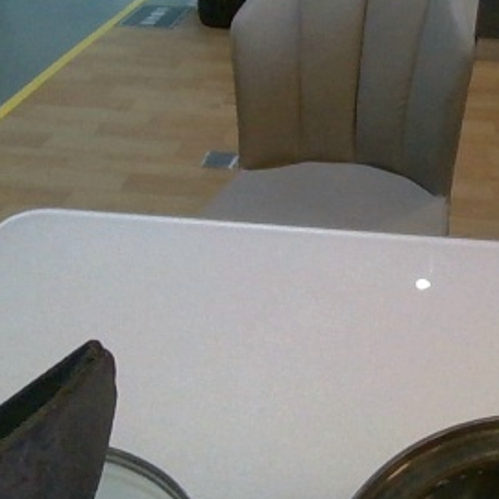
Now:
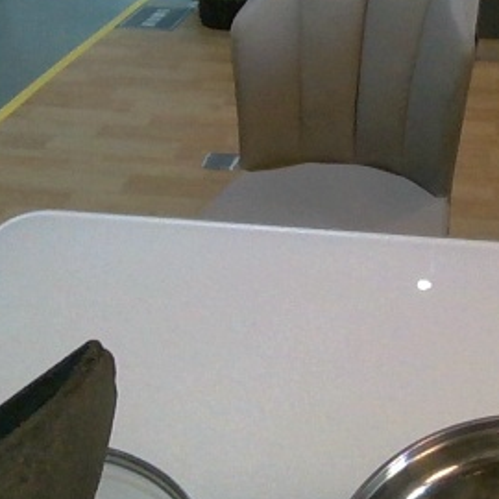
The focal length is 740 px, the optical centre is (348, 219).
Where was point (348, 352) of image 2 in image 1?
[348, 351]
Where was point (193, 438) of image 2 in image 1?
[192, 438]
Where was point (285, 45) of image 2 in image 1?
[285, 44]
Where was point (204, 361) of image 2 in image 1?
[204, 360]
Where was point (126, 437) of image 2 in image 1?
[126, 436]
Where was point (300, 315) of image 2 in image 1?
[300, 314]
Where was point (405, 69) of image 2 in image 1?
[405, 68]
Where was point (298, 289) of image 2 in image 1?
[298, 288]
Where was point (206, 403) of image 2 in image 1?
[205, 403]
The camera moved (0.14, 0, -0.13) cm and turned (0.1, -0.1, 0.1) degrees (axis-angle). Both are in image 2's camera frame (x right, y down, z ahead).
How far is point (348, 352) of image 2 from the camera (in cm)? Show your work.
Match in image 1: (348, 351)
Lens distortion: small
With the camera's turn undone = (348, 351) rotated by (-0.1, 0.1, -0.1) degrees = (350, 352)
Parallax in x = 350 − 348 = 2 px, too small to triangulate
Depth by eye ≈ 64.9 cm
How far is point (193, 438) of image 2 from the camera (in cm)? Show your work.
Match in image 1: (192, 438)
Lens distortion: small
With the camera's turn undone = (192, 438) rotated by (-0.1, 0.1, -0.1) degrees = (194, 440)
Parallax in y = 440 − 438 = 2 px, too small to triangulate
Depth by eye ≈ 55.6 cm
